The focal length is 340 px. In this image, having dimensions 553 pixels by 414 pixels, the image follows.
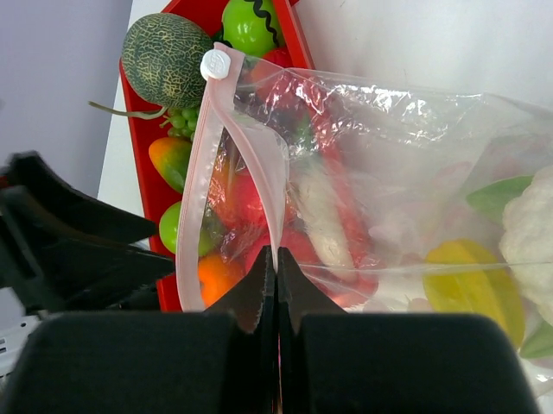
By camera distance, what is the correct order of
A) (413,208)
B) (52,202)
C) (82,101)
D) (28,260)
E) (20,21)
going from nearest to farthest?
1. (28,260)
2. (52,202)
3. (413,208)
4. (20,21)
5. (82,101)

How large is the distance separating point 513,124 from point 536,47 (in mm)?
67

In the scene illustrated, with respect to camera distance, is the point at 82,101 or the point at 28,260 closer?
the point at 28,260

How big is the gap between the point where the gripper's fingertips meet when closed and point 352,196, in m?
0.202

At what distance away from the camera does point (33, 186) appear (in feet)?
0.860

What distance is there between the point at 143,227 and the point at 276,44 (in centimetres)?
25.2

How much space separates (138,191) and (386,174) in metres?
0.456

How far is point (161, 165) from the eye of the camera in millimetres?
465

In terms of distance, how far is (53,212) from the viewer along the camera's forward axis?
10.81 inches

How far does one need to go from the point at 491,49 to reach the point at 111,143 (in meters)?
0.643

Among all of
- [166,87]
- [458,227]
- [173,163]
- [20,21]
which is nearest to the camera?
[458,227]

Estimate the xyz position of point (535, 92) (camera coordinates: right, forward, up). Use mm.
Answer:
(220, 288, 102)

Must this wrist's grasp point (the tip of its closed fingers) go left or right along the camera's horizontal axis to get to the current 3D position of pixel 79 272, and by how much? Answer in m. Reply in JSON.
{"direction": "left", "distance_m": 0.133}

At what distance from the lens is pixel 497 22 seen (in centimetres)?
30.6

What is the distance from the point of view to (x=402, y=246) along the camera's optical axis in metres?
0.306

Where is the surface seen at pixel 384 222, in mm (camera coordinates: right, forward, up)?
(100, 323, -12)

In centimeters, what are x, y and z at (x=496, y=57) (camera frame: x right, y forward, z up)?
(19.8, 30.5, 14.0)

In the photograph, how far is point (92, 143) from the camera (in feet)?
2.329

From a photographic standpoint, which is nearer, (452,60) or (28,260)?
(28,260)

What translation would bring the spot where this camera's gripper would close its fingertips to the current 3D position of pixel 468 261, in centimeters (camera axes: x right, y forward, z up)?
(14.7, 10.9, -2.0)

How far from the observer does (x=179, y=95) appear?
0.416 metres

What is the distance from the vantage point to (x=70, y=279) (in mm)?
225

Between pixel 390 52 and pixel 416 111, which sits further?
pixel 390 52

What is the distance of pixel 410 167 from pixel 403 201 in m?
0.035

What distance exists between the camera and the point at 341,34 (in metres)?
0.394

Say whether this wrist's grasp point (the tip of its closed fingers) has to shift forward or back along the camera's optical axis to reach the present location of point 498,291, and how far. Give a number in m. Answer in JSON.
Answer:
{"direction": "forward", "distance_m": 0.089}

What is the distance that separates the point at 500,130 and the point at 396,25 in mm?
158
